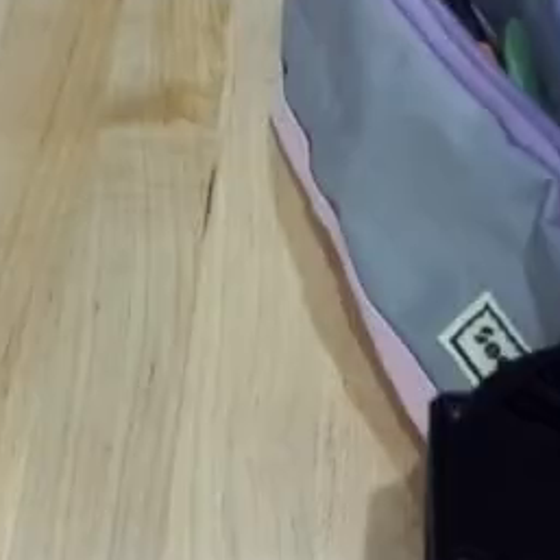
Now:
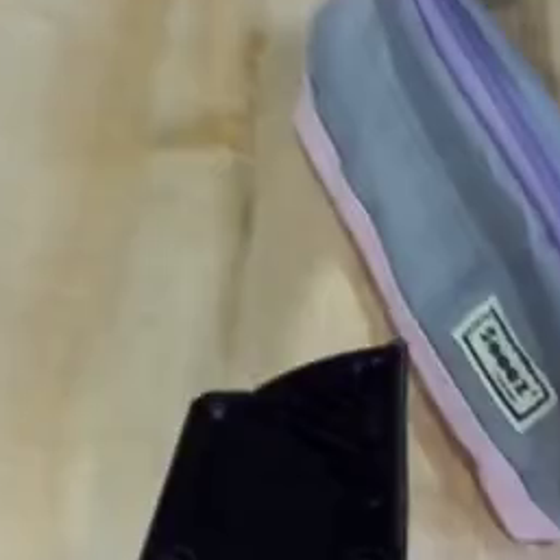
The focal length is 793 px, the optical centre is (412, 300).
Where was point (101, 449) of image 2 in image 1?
[37, 453]
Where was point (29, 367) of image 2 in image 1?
out of view
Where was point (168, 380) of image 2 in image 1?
[115, 375]
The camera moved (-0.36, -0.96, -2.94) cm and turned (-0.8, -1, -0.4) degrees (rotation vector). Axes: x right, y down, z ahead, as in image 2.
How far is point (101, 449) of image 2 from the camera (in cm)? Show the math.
Same point in image 1: (37, 453)
Lens distortion: small
Without the rotation = (37, 453) rotated by (0.8, 1, 0.4) degrees = (54, 438)
Parallax in x = 54 - 101 = -47 px
Pixels from centre = 54 - 412 = -358 px
Depth = (focal length · move right - pixels from centre · move ahead) / parallax = (793 · (-0.36) - (-358) · (-2.94)) / (-47) = (-285.48 - 1052.52) / (-47) = -1338 / (-47) = 28.5 cm
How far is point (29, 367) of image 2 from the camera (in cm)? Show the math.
Same point in image 1: out of view, so can't triangulate
Estimated depth ≈ 29.8 cm
